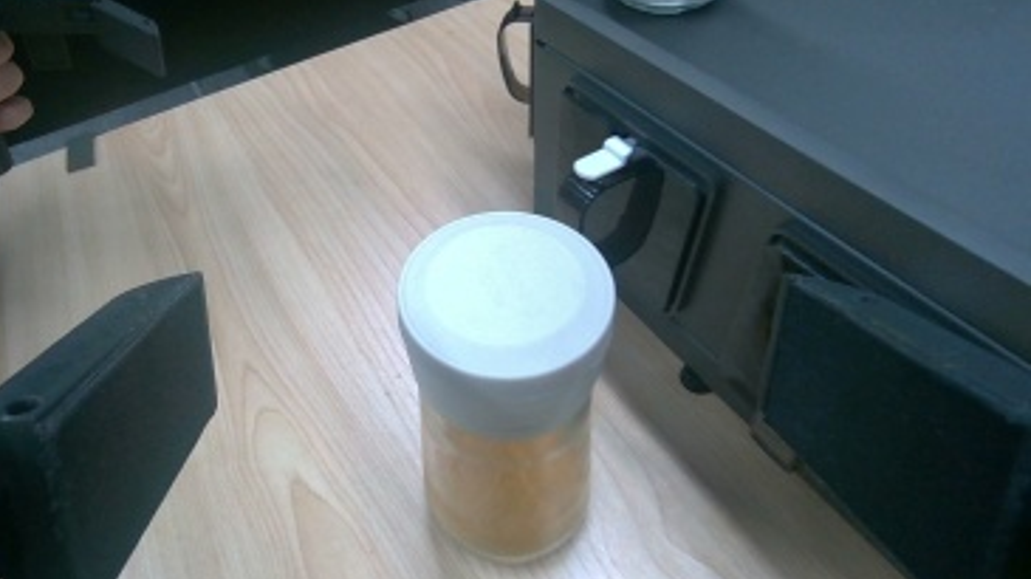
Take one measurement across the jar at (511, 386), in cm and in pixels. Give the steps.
Physical span: about 4.9 cm
Edge pixels: (419, 386), (591, 386)
Span in the image = 591 - 419 = 172 px
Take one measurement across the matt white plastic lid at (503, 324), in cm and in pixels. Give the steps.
Physical span: about 5.5 cm
Edge pixels: (402, 324), (608, 324)
Span in the image = 608 - 402 = 206 px
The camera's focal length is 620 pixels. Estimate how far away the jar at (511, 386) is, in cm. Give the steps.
Depth = focal length * physical span / span in the image = 620 * 4.9 / 172 = 17.7 cm
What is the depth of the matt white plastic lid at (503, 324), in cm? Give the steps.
Depth = focal length * physical span / span in the image = 620 * 5.5 / 206 = 16.6 cm
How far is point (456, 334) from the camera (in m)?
0.164
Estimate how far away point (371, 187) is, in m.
0.429
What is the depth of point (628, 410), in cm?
28.9
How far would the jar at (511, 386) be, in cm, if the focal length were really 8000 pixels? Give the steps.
Depth = focal length * physical span / span in the image = 8000 * 4.9 / 172 = 227.9 cm
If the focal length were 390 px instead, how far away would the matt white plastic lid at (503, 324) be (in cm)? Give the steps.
Depth = focal length * physical span / span in the image = 390 * 5.5 / 206 = 10.4 cm
